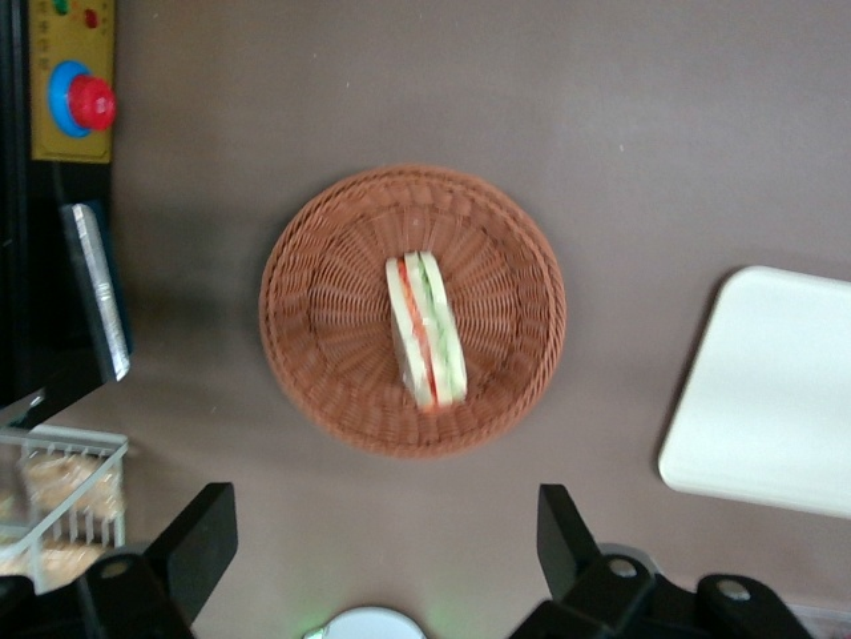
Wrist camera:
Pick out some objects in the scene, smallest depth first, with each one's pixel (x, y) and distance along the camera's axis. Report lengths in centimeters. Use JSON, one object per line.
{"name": "white wire basket", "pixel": [25, 554], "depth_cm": 46.0}
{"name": "sandwich", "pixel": [426, 336], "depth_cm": 46.1}
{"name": "brown wicker basket", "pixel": [323, 304], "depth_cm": 53.7}
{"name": "packaged bread", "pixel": [49, 479], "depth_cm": 56.5}
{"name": "white tray", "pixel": [763, 412], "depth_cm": 57.2}
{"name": "packaged bread", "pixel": [61, 562], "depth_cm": 60.3}

